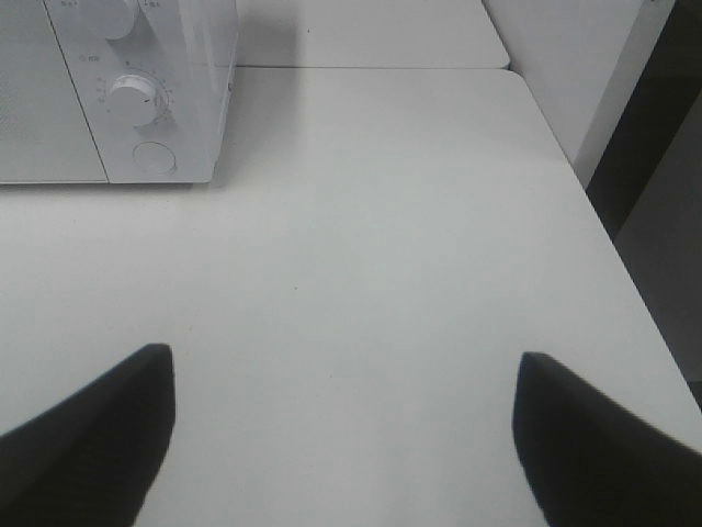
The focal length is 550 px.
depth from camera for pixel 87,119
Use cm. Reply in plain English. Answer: Pixel 87,119 lies at roughly 45.7 cm from the camera.
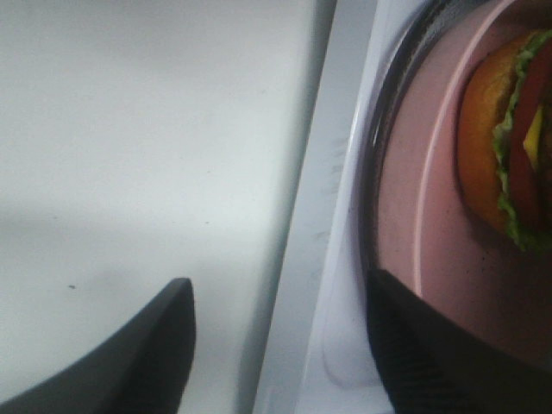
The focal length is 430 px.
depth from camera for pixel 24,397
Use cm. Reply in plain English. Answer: Pixel 24,397 lies at roughly 6.2 cm from the camera.
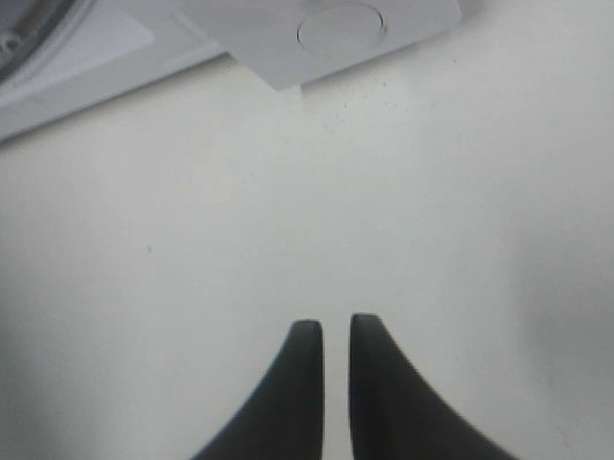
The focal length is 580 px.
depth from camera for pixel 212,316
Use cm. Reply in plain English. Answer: Pixel 212,316 lies at roughly 28.3 cm from the camera.
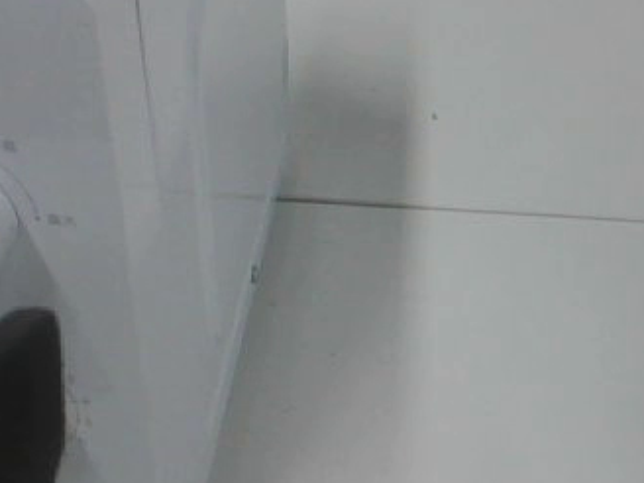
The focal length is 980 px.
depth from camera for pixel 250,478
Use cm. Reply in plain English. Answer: Pixel 250,478 lies at roughly 42.4 cm from the camera.
